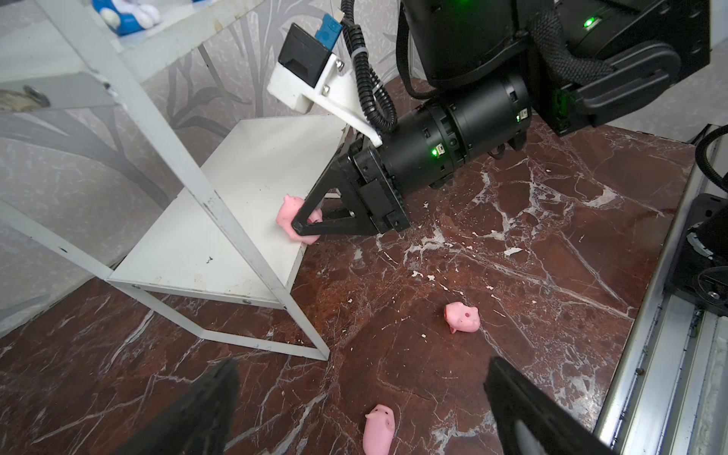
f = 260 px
In the pointing direction, the distance still to close between the jaws and the pink pig at pixel column 461, row 316 is 17.7 centimetres.
The horizontal offset in the image from the tool tip to the pink pig at pixel column 461, row 316 is 12.7 centimetres right.
